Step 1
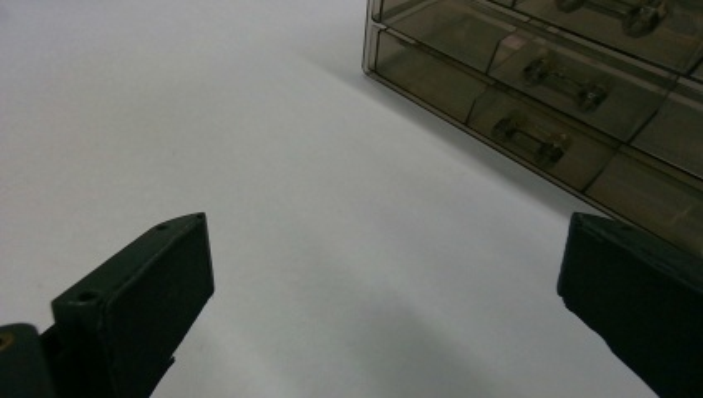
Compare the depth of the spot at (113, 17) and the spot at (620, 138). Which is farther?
spot at (113, 17)
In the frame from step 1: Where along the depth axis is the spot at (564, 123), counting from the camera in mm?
171
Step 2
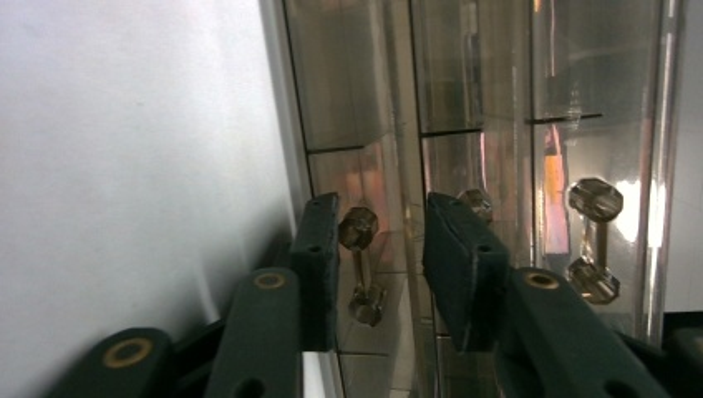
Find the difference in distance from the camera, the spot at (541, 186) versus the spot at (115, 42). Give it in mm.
55
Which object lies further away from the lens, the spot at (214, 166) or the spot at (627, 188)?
spot at (627, 188)
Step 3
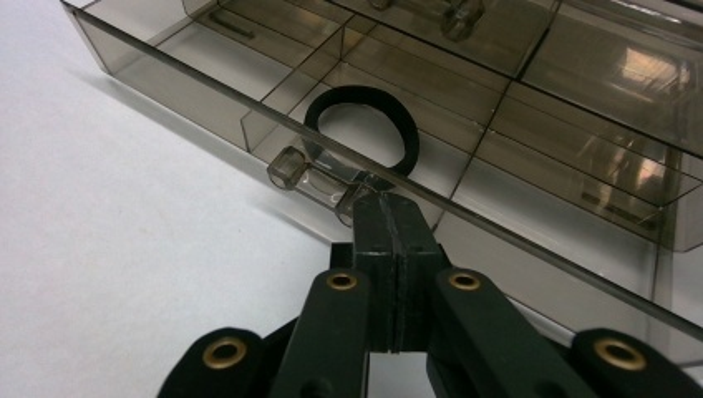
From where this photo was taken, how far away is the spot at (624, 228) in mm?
133
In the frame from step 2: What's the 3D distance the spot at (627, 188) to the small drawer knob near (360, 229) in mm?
78
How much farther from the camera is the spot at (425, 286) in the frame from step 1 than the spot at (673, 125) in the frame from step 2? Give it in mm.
58
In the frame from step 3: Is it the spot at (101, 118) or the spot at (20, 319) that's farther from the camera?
spot at (101, 118)
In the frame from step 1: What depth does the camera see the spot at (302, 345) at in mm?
138
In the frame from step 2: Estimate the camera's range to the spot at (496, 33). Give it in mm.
102
